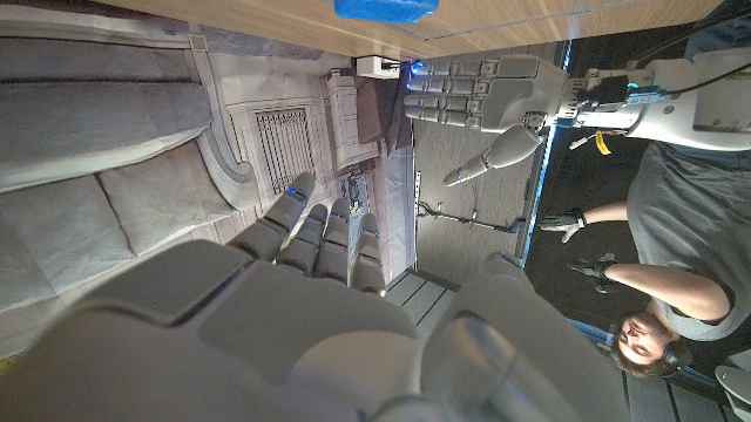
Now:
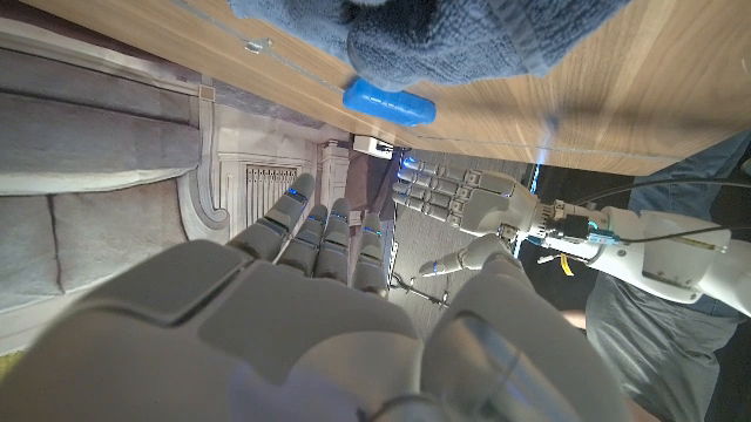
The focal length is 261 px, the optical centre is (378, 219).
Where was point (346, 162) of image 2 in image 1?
[353, 91]
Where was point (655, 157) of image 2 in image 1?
out of view
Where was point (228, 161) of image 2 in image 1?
[237, 112]
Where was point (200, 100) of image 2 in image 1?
[193, 52]
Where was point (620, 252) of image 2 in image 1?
[666, 109]
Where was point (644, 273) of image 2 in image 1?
[696, 127]
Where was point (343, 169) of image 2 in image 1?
[351, 99]
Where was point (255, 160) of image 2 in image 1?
[262, 106]
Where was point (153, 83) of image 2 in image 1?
[145, 44]
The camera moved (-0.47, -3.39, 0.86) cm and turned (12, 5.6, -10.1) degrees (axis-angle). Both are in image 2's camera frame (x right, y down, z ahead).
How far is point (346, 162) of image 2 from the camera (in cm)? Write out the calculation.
Same point in image 1: (353, 91)
Lens distortion: small, but non-square pixels can throw off triangulation
Depth by eye ≈ 81.2 cm
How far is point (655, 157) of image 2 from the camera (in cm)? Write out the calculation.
Same point in image 1: out of view, so can't triangulate
Depth by eye ≈ 41.3 cm
